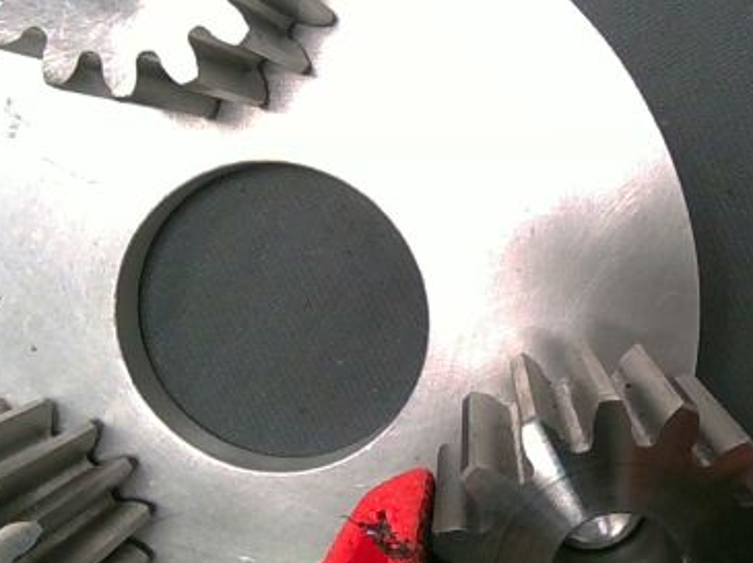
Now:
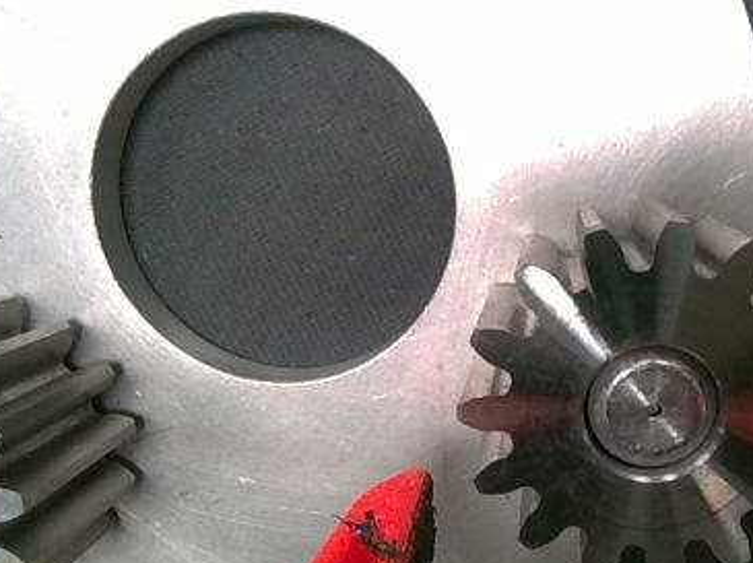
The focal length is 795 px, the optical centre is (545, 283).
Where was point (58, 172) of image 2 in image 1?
[87, 293]
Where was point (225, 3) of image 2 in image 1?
[233, 153]
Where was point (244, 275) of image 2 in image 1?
[245, 377]
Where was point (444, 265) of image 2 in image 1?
[419, 370]
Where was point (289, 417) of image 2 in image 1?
[285, 502]
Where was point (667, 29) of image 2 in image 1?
[605, 173]
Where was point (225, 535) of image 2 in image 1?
out of view
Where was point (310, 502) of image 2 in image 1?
out of view
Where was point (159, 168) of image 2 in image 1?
[173, 286]
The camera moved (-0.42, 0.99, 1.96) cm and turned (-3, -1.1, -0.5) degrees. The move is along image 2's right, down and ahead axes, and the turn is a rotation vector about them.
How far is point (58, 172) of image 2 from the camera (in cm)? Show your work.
Match in image 1: (87, 293)
Lens distortion: small
With the camera's turn undone = (87, 293) rotated by (3, 1.1, 0.5) degrees = (107, 248)
Parallax in y = 248 − 172 = 76 px
Pixels from centre = 248 − 283 = -35 px
Depth = (focal length × move down − pixels from centre × move ahead) ÷ parallax = (795 × 0.99 − (-35) × 1.96) ÷ 76 = (787.05 − (-68.6)) ÷ 76 = 855.65 ÷ 76 = 11.3 cm
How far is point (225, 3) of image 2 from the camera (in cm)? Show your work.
Match in image 1: (233, 153)
Lens distortion: small
With the camera's turn undone = (233, 153) rotated by (3, 1.1, 0.5) degrees = (249, 108)
Parallax in y = 108 − 3 = 105 px
Pixels from centre = 108 − 283 = -175 px
Depth = (focal length × move down − pixels from centre × move ahead) ÷ parallax = (795 × 0.99 − (-175) × 1.96) ÷ 105 = (787.05 − (-343)) ÷ 105 = 1130.05 ÷ 105 = 10.8 cm
